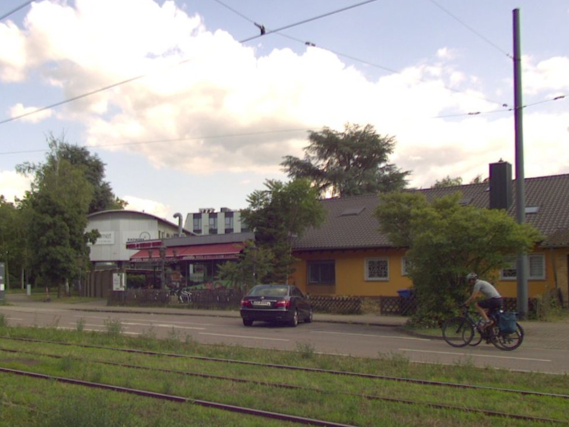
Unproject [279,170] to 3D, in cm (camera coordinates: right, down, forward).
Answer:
(-68, -456, 6673)

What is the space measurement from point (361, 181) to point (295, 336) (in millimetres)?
44171

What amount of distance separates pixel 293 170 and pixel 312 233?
2936 centimetres

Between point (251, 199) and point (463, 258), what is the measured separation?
1603cm

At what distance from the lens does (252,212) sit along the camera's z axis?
111ft

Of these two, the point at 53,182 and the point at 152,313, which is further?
the point at 53,182

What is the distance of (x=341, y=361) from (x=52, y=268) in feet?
118

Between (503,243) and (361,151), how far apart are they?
151ft

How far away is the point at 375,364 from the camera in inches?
390

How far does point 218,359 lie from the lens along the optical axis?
35.1 feet

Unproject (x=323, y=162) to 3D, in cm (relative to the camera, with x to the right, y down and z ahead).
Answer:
(437, -562, 6916)

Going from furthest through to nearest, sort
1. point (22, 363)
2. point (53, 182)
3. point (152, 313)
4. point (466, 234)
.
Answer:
point (53, 182) > point (152, 313) > point (466, 234) > point (22, 363)

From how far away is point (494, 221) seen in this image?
17.6 metres

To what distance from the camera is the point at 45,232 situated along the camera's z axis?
4238 cm

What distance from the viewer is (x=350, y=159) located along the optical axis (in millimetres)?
64393

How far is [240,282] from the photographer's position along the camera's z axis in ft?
98.7

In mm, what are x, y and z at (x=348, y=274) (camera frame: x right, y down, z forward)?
(3686, 3470, 34814)

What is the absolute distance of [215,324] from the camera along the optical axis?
2241cm

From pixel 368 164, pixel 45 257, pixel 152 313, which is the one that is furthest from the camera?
pixel 368 164

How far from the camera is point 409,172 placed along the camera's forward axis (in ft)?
221

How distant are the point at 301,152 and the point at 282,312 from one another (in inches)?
1789

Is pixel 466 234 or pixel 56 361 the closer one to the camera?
pixel 56 361
